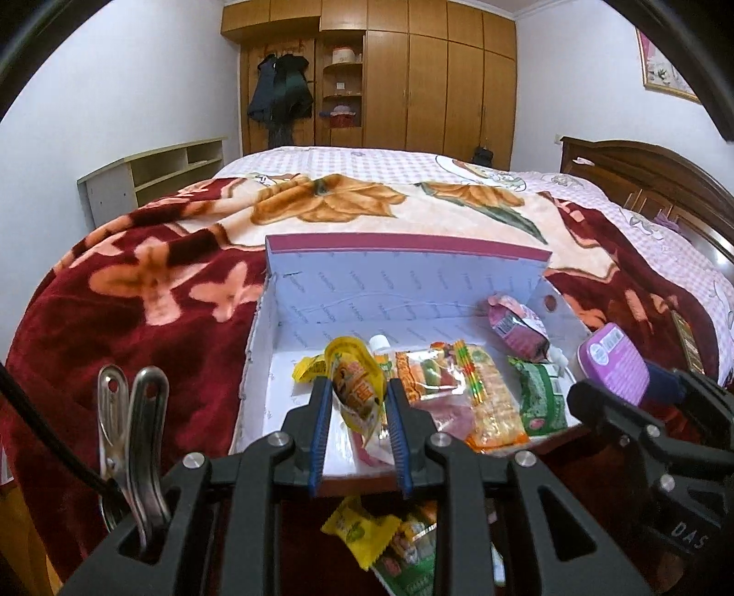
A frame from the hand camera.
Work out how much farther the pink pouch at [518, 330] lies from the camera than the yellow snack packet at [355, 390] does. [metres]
The gap is 0.095 meters.
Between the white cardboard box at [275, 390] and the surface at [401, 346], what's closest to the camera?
The white cardboard box at [275, 390], it seems.
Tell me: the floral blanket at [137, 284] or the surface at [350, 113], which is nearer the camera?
Pretty sure it's the floral blanket at [137, 284].
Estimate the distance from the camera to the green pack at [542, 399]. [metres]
Roughly 0.167 meters.
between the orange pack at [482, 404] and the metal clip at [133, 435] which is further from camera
I'd go with the orange pack.
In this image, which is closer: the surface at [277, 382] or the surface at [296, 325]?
The surface at [277, 382], I think.
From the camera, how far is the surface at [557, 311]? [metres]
I'd say 0.234 meters.
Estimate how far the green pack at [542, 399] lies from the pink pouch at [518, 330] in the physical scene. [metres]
Approximately 0.062 meters.
